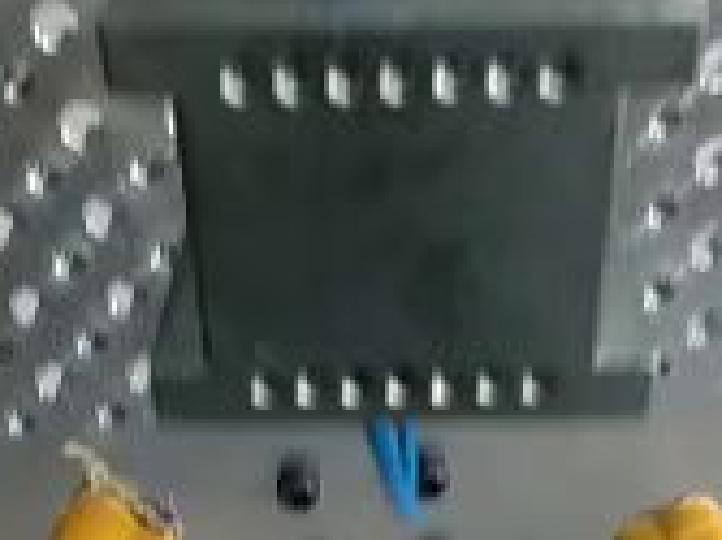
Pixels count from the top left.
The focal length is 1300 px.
**Find the depth of point x=54, y=516. Answer in cm. Leave out the unit.**
30.4

**camera to point x=430, y=516 distance pls
Answer in cm. Leave out the unit.**
30.5

**Need depth of point x=689, y=304 from the camera. Answer in cm. Leave out the unit.**
27.2

**Tell me the distance between point x=689, y=304 and point x=706, y=75. Answer in cm. Leave out the unit.**
5.1

**Figure out whether point x=706, y=75 or point x=706, y=412 is nearer the camera.**
point x=706, y=75

**Report the point-to-point distance between point x=157, y=200 and point x=54, y=516. Answer in cm. Leave out the unit.**
9.0

**Compute the depth of point x=157, y=200 in camera coordinates. Answer in cm. Leave out the unit.**
25.8

**Please tell me the depth of point x=92, y=326 as seen from the camera. Answer in cm. Leave out the unit.**
27.5

